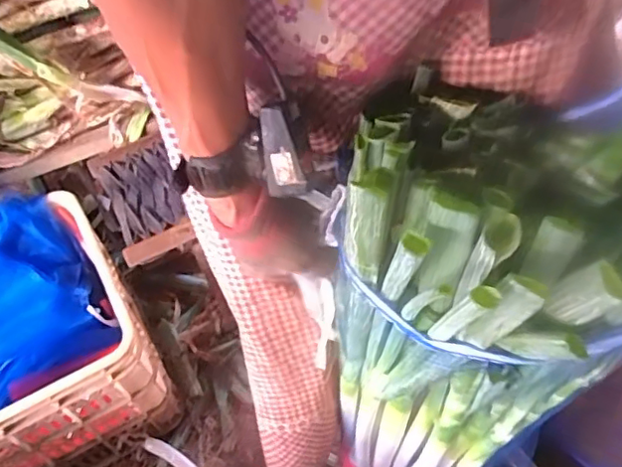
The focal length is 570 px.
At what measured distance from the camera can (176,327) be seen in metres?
1.08

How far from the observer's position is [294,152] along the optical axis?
40.9 centimetres

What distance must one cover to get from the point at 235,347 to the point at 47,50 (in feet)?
2.00

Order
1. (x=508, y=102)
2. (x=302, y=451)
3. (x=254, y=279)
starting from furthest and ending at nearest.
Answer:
(x=302, y=451), (x=254, y=279), (x=508, y=102)

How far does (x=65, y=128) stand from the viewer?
0.97 m

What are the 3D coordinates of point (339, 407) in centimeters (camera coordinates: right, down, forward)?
(3.5, 23.0, 74.3)

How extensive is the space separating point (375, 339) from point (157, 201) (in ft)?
1.62

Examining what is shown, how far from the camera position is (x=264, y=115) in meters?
0.40

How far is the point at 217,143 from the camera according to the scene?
0.40m

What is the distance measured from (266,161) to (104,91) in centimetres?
68.2

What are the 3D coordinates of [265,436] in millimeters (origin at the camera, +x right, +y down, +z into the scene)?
(-60, 265, 723)

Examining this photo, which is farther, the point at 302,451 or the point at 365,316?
the point at 302,451

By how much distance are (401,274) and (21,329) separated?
0.80 metres

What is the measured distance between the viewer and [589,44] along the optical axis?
1.657 feet

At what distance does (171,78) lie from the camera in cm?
35.0

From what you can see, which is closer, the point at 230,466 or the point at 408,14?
the point at 408,14

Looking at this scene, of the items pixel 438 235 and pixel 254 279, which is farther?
pixel 254 279

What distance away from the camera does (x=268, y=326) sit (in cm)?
60.7

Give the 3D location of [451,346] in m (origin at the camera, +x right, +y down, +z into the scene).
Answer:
(0.103, 0.085, 0.432)

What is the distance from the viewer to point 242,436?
964mm

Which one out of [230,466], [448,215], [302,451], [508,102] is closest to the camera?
[448,215]

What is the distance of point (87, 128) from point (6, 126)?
0.429ft

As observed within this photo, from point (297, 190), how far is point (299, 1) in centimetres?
12.7
